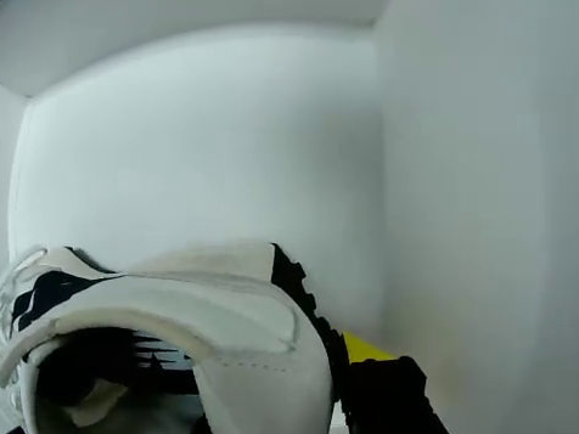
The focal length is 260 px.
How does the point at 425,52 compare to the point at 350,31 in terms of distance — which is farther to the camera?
the point at 350,31

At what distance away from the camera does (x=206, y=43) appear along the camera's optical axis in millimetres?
148

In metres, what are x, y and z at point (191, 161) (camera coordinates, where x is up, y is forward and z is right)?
(0.034, 0.143, -0.059)

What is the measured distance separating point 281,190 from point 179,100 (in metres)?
0.093

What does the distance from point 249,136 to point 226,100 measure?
31 millimetres

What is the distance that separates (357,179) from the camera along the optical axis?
141mm

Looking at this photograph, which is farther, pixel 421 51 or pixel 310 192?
pixel 310 192

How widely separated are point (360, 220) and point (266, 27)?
0.495 ft

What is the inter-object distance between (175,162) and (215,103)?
4.3 cm

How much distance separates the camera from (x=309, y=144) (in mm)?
143

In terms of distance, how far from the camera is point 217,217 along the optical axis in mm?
142

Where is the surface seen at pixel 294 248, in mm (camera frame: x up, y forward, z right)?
(-17, 140, 3)

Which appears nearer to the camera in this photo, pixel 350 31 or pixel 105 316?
pixel 105 316

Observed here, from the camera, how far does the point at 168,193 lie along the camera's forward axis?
5.62 inches

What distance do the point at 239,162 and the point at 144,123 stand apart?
77mm

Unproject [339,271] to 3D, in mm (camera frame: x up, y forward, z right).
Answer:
(-31, 139, 28)

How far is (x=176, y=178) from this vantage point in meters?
0.143

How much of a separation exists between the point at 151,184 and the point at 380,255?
0.145 m

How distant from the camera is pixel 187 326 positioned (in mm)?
68

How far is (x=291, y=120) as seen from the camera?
14.3 centimetres

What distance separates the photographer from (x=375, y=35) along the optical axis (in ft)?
0.464
